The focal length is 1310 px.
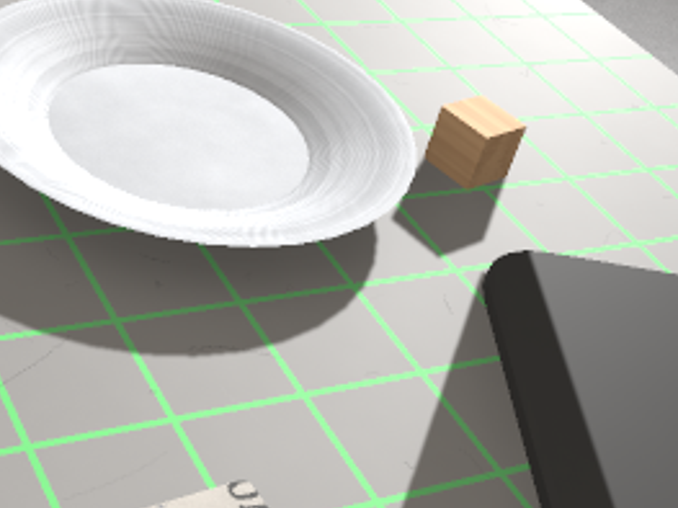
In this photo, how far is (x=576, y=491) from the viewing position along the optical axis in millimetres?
402

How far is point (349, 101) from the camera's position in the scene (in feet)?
1.82

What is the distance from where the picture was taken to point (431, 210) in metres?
0.53

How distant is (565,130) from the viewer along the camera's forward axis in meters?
0.61

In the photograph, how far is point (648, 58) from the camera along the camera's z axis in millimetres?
703

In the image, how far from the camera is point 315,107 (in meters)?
0.55
